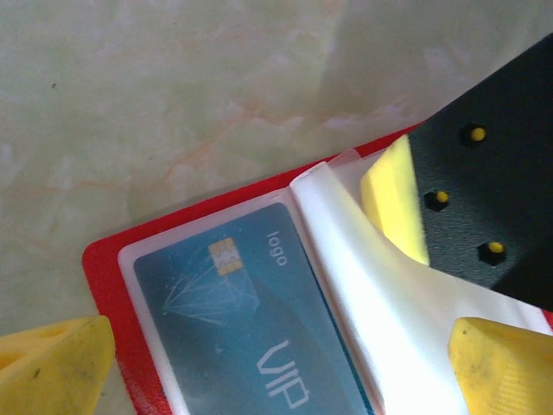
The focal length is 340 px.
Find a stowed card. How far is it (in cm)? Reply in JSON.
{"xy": [243, 339], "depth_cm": 11.4}
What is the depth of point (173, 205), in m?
0.123
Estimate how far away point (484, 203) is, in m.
0.078
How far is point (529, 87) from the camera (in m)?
0.068
